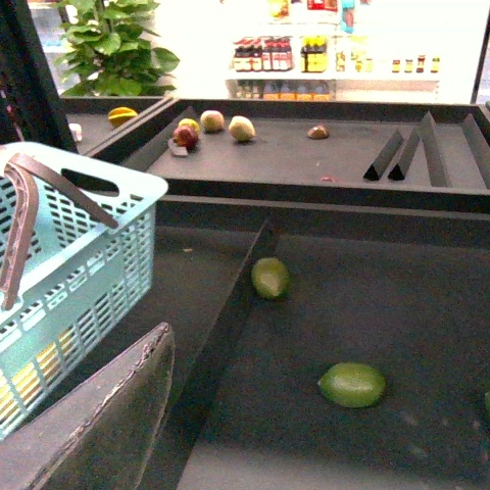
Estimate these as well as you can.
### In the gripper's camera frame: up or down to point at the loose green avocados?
Down, in the camera frame.

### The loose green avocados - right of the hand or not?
yes

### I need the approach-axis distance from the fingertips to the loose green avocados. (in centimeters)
Roughly 28.8 centimeters ahead of the tips.

